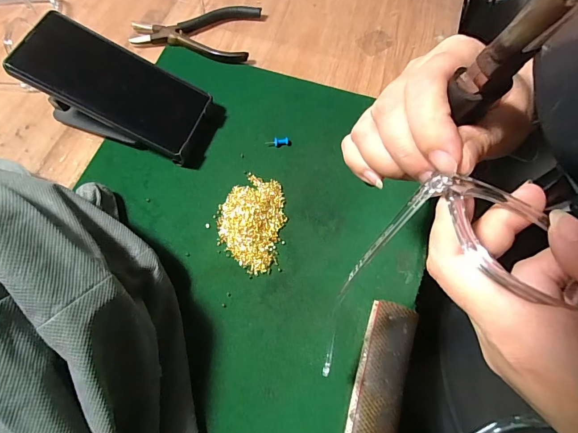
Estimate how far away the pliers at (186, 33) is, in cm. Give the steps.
Edge pixels: (130, 44), (248, 53)
True span parallel to the image plane ≈ 13.8 cm
Span in pixels = √((248 − 130)² + (53 − 44)²) = 118 px
Focal length ≈ 350 px
Depth = focal length × true span ÷ span in pixels = 350 × 13.8 ÷ 118 = 40.9 cm
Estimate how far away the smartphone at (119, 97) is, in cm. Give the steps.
Edge pixels: (21, 39), (197, 136)
True span parallel to the image plane ≈ 18.2 cm
Span in pixels = √((197 − 21)² + (136 − 39)²) = 201 px
Depth = focal length × true span ÷ span in pixels = 350 × 18.2 ÷ 201 = 31.7 cm
